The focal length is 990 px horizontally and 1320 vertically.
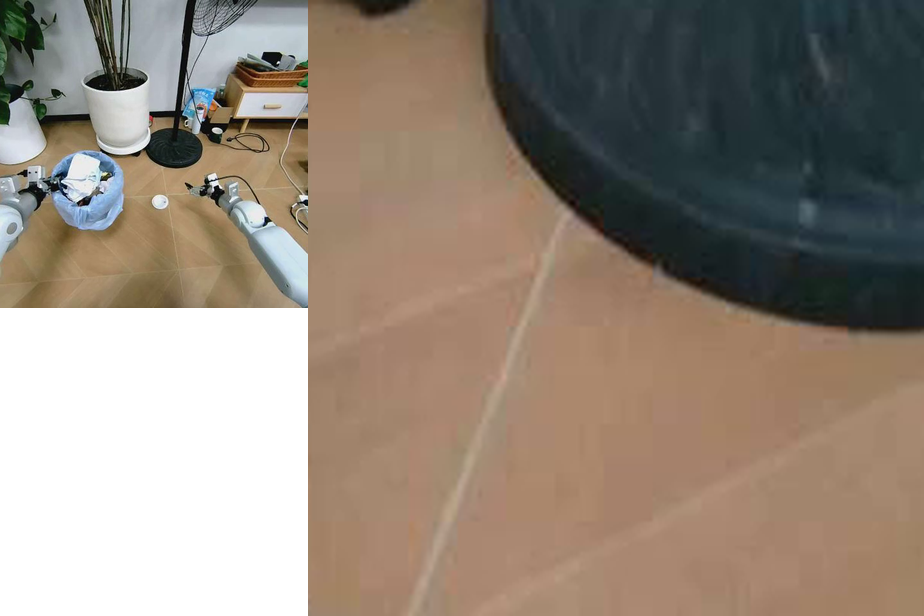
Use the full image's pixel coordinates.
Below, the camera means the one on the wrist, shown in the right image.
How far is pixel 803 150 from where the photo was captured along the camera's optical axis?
534 millimetres

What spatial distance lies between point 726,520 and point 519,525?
93 mm

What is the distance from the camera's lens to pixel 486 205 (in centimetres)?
56.3

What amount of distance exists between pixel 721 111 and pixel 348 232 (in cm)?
20.6

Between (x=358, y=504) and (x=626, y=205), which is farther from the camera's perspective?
(x=626, y=205)

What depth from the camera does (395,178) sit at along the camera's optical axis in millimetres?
573

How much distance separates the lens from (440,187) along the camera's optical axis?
1.871 ft

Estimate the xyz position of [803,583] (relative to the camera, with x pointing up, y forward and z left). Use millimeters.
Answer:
(-90, 431, -80)

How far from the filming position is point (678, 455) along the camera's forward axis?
467 millimetres

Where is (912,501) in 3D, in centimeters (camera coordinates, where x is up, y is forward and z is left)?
(-6.7, 46.3, -13.4)

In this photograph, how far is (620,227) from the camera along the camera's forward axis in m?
0.542

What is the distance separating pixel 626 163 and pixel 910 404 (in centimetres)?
16.8

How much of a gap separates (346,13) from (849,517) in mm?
418

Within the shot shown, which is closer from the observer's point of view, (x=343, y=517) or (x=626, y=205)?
(x=343, y=517)

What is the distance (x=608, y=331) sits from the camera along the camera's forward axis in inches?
20.19

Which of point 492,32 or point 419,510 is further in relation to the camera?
point 492,32

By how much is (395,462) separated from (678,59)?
0.778 ft

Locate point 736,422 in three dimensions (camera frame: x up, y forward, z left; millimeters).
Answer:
(-42, 482, -57)

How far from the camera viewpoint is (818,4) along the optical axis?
594mm

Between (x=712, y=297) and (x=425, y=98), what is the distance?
210mm

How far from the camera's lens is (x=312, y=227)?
0.545 meters
